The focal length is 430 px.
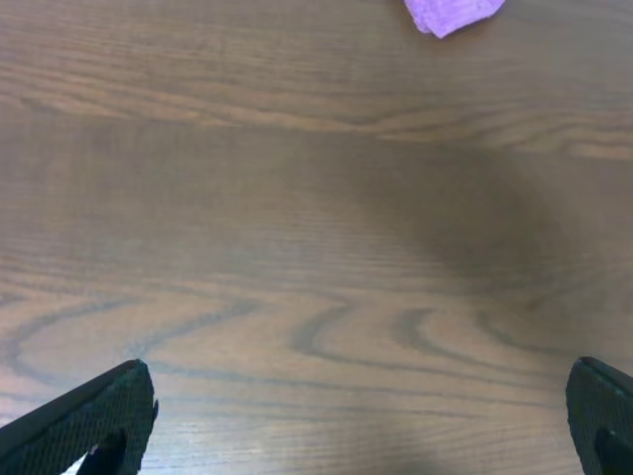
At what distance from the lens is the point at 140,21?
46.9cm

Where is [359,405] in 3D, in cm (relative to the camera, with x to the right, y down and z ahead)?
(3.7, 14.4, 36.3)

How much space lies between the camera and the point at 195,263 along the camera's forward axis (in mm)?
392

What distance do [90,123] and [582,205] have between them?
20.04 inches

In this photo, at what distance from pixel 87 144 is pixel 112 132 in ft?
0.081

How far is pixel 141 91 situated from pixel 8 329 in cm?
24.4

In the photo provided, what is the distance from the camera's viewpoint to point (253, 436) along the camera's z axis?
0.352 meters

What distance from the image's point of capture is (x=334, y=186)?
1.392ft

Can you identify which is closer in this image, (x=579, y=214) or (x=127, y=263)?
(x=127, y=263)

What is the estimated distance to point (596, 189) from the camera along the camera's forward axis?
446mm

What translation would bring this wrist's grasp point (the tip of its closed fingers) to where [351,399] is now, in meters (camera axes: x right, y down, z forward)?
(0.022, 0.104, 0.270)

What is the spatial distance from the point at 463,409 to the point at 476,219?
183 millimetres

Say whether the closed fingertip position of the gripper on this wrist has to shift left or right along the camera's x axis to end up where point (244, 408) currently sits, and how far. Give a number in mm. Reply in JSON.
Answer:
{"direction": "left", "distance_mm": 66}

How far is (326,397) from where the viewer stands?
364 mm

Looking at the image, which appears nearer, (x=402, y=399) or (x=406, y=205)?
(x=402, y=399)

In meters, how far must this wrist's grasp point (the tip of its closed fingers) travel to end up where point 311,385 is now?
0.287

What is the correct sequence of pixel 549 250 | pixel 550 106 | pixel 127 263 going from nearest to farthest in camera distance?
1. pixel 127 263
2. pixel 549 250
3. pixel 550 106

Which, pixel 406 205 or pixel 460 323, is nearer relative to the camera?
pixel 460 323

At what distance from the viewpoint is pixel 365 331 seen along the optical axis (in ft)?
1.255

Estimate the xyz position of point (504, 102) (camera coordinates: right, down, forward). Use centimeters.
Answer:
(21.7, -15.5, 47.3)

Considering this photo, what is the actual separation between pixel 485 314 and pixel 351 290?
13.1 cm

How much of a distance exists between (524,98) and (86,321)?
19.74 inches

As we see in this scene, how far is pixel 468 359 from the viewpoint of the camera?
0.380 m

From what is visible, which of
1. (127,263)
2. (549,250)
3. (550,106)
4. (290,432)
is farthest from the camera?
(550,106)

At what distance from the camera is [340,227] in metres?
0.412

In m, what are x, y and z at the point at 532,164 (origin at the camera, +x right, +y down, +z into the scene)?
(0.237, -0.080, 0.449)

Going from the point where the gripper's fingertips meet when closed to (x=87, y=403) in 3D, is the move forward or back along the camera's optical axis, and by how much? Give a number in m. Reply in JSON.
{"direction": "back", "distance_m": 0.017}
